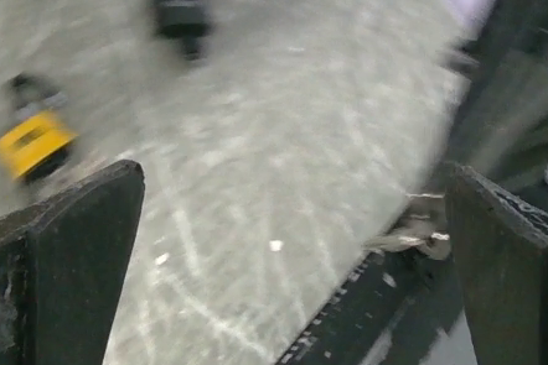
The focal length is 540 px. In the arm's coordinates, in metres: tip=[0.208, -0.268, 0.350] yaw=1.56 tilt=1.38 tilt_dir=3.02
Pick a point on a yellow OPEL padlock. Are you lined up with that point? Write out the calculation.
Yellow OPEL padlock: pixel (32, 149)
Going straight down, the gripper lands at: (89, 299)
Gap right in the image ≈ -0.065 m
Gap up in the image ≈ 0.101 m
Image right, in the arm's axes = (cos(yaw), sin(yaw)) = (cos(1.56), sin(1.56)) = (0.011, 1.000)
Image up, in the arm's axes = (-sin(yaw), cos(yaw)) = (-1.000, 0.011)
Move = gap right · image right + gap up · image up = -0.065 · (0.011, 1.000) + 0.101 · (-1.000, 0.011) = (-0.102, -0.064) m
Goal = tip + move = (0.208, -0.268) + (-0.102, -0.064) = (0.106, -0.332) m
Length of the move = √((-0.102)² + (-0.064)²) = 0.120 m
Lined up (within 0.02 m)? 0.120 ≥ 0.02, so no
